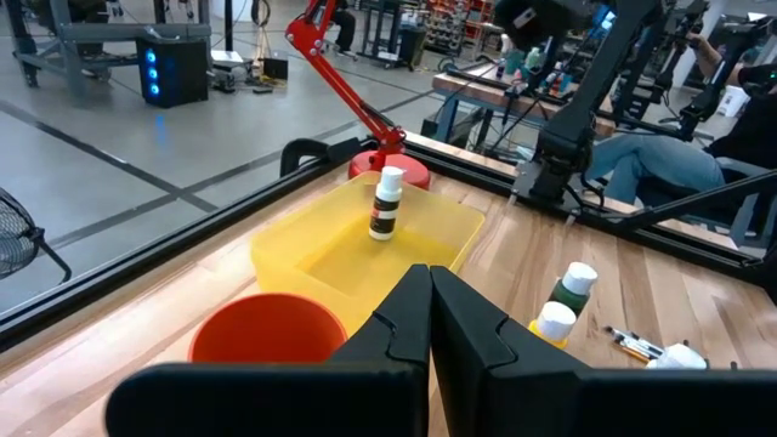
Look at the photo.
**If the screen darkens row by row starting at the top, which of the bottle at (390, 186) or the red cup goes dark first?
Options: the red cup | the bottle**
the bottle

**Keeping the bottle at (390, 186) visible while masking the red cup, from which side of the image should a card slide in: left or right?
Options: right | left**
left

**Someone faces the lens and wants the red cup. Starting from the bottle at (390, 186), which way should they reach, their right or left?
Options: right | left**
right

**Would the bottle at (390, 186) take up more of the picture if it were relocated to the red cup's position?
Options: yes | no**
yes

